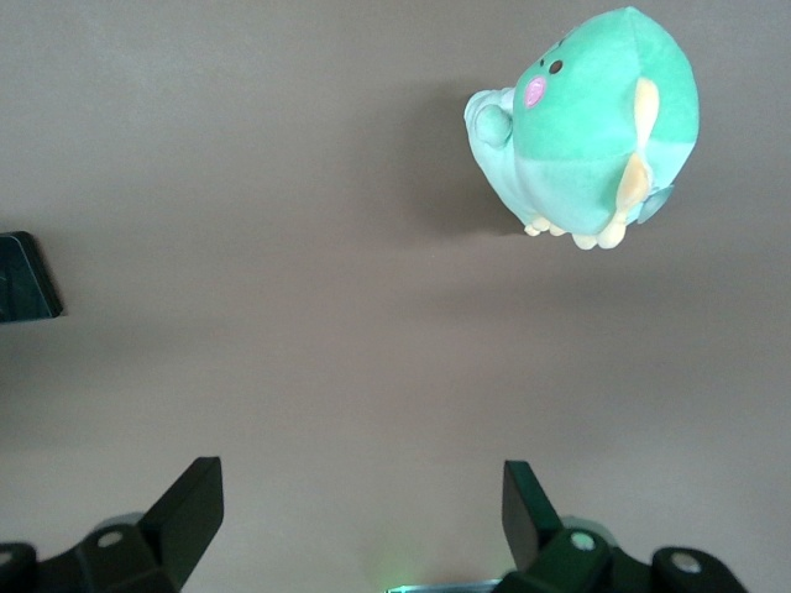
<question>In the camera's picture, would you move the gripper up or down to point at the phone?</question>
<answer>up</answer>
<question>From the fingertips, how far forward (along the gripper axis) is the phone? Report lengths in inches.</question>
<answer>11.2</answer>
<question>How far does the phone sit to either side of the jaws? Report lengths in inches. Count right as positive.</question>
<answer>-13.1</answer>
